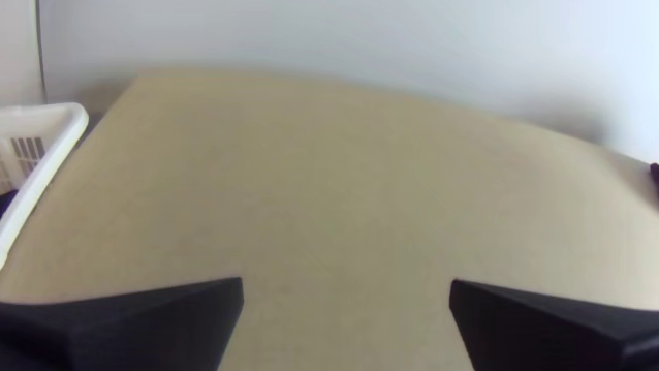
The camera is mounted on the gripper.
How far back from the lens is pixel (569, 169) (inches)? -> Looks like 18.9 inches.
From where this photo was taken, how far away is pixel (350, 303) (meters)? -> That's 0.254 meters.
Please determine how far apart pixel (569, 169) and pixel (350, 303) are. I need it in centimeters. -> Best guess: 44.8 centimeters.
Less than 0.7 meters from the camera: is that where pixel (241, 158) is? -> yes
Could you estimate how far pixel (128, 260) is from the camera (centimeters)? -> Approximately 24.6 centimeters.
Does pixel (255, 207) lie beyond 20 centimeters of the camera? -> yes
